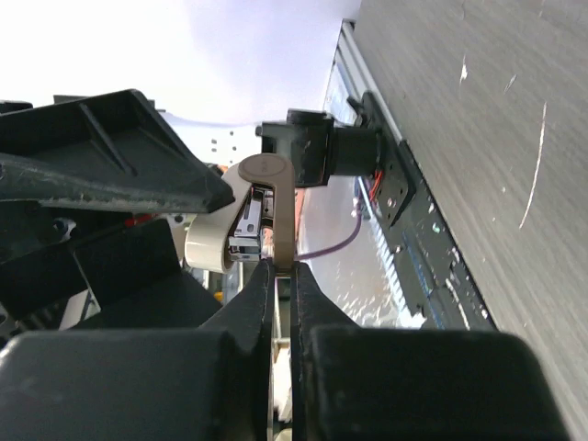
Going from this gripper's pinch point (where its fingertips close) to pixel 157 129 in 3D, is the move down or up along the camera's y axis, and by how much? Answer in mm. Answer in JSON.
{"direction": "up", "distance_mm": 58}

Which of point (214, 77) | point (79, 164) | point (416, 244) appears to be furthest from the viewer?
point (214, 77)

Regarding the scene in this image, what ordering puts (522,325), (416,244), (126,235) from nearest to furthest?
(126,235) → (522,325) → (416,244)

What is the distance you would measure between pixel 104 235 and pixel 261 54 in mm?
577

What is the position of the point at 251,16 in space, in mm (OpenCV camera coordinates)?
(-64, -353, 609)

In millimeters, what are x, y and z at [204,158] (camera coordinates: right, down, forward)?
(-106, -83, 452)

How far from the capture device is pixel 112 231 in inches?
7.34

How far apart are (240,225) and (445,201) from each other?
0.249 meters

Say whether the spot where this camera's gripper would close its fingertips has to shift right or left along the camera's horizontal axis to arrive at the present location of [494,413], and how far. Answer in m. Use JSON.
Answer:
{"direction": "right", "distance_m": 0.019}

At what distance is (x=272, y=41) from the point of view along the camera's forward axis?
0.647 metres

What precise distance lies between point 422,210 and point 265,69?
1.518 ft

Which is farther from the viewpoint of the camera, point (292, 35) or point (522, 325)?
point (292, 35)

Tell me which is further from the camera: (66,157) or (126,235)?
(126,235)

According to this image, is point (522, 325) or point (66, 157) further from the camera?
point (522, 325)

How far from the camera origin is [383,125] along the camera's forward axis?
17.67 inches

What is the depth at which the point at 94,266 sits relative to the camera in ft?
0.598

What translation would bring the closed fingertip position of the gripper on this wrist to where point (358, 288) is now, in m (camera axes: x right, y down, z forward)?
(0.106, 0.077, 0.389)

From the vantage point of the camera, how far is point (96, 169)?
0.134 meters

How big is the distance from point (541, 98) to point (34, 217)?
0.292 metres

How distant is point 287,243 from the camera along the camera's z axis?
0.133 m

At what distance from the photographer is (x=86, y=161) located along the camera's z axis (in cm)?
14.0

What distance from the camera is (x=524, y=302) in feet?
0.780

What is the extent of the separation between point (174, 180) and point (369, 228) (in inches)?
15.87

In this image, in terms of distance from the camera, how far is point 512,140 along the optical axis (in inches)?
9.86

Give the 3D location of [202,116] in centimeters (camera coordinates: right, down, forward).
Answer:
(-18.0, -22.6, 74.9)

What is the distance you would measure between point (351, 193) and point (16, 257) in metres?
0.481

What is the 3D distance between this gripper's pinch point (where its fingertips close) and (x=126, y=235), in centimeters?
9.3
